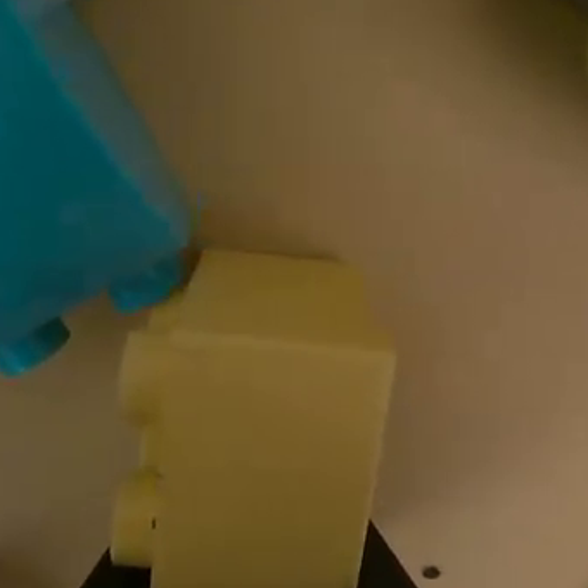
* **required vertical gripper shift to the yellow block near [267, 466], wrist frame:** Up: 3 cm.
